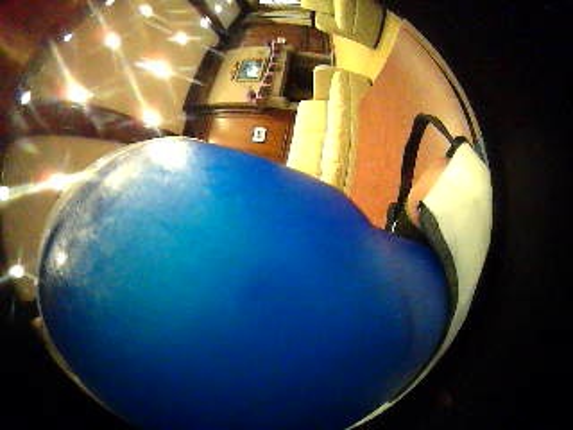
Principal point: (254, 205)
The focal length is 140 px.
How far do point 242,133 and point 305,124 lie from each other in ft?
6.86

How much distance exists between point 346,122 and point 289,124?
2.20 m

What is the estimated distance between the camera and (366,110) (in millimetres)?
427

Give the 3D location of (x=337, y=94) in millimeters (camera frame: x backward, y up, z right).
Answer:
(-854, 957, 710)

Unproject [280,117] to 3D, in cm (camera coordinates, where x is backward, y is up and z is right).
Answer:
(-275.4, 198.5, 58.1)

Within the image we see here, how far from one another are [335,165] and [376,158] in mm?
579

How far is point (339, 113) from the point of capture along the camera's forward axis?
0.86m

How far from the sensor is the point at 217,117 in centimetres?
315.3

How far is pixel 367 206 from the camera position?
1.248 feet

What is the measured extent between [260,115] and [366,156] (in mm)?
3109

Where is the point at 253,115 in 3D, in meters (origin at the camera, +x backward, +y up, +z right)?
(-2.913, 2.130, -0.020)

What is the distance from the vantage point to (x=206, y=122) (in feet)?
10.69

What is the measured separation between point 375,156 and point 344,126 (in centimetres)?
70.2

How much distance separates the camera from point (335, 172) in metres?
0.89

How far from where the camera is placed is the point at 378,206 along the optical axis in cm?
31.9

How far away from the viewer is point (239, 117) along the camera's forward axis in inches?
118.36

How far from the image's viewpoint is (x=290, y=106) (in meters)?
2.57
